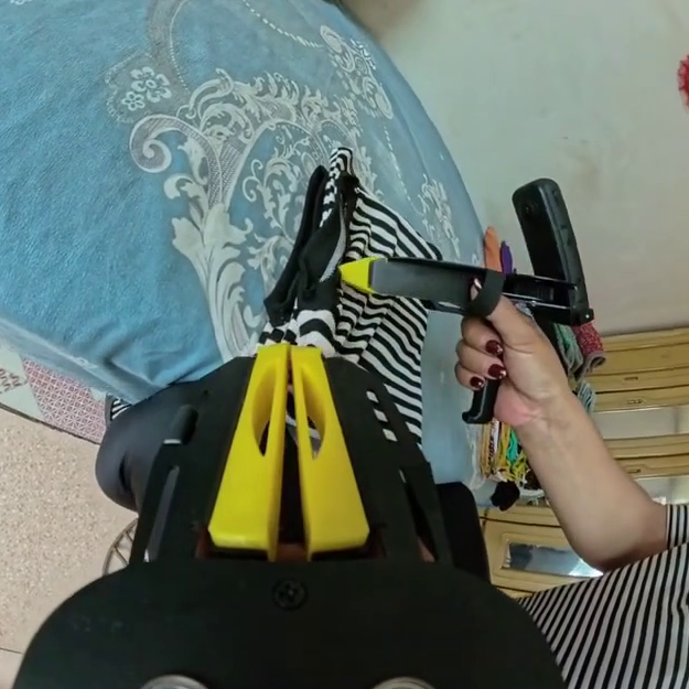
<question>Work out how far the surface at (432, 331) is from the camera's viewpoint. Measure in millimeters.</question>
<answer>1050 millimeters.</answer>
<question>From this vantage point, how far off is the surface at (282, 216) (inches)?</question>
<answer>20.4 inches.</answer>
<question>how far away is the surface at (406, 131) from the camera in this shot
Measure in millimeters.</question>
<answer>1177 millimeters.</answer>
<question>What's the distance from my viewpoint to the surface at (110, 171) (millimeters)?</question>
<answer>269 millimeters.</answer>
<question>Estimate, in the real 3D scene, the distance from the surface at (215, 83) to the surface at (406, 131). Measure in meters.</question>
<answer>1.023 meters.</answer>
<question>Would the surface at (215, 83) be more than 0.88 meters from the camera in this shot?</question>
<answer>No.</answer>
